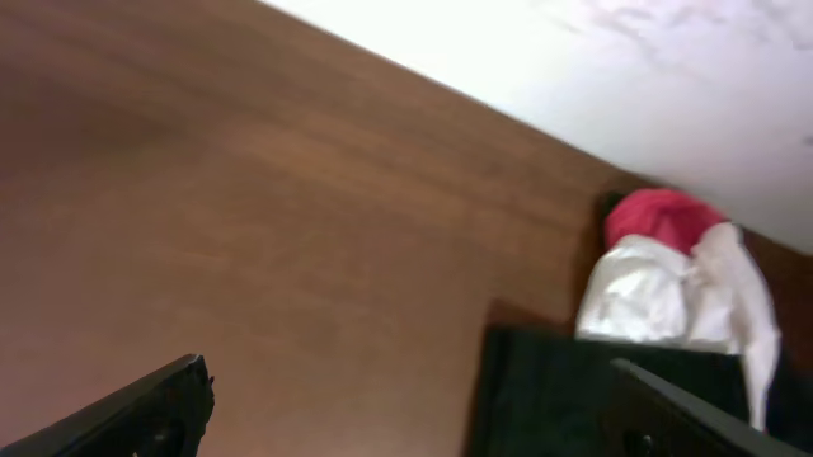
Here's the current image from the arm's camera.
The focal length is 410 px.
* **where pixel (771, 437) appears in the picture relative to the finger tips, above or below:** below
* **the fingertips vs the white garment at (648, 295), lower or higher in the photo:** lower
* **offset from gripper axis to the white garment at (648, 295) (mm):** 220 to the right, 138 down
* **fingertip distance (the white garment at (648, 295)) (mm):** 354
